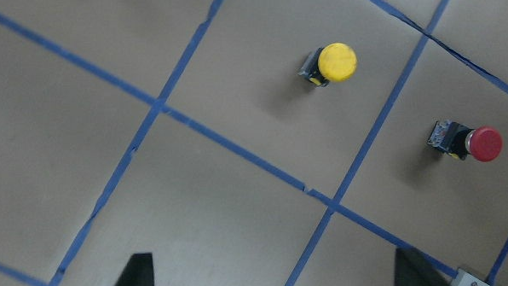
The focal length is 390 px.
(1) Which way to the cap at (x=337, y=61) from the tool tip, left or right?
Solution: Right.
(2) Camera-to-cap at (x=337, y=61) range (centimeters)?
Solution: Around 39 cm.
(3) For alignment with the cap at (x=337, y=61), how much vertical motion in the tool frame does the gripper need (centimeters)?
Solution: Up: 9 cm.
